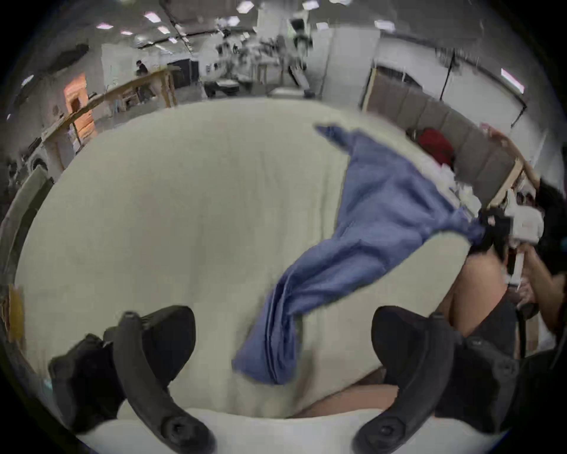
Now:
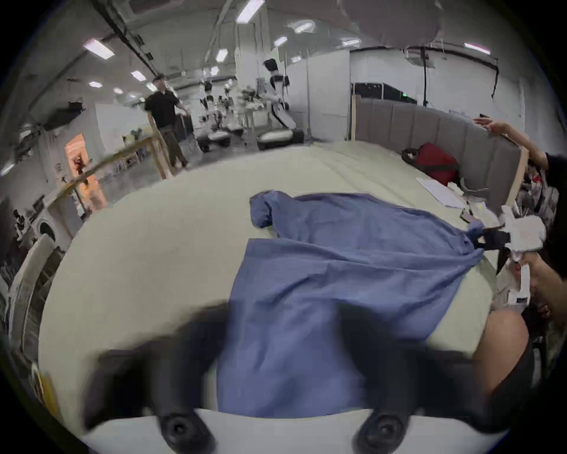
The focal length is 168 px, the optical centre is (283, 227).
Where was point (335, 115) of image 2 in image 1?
[351, 85]
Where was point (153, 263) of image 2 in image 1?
[177, 149]
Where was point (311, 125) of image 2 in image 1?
[323, 90]
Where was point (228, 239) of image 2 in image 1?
[254, 137]
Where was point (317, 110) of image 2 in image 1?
[333, 78]
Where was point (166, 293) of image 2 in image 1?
[191, 164]
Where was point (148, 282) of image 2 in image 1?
[171, 159]
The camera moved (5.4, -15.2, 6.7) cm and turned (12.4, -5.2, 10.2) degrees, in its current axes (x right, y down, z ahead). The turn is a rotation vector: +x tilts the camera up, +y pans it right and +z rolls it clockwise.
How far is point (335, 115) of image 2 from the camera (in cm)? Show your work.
Match in image 1: (351, 85)
Lens distortion: too large to triangulate
Depth ≈ 233.2 cm
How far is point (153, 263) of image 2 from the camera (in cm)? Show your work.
Match in image 1: (177, 149)
Lens distortion: too large to triangulate
Depth ≈ 30.9 cm
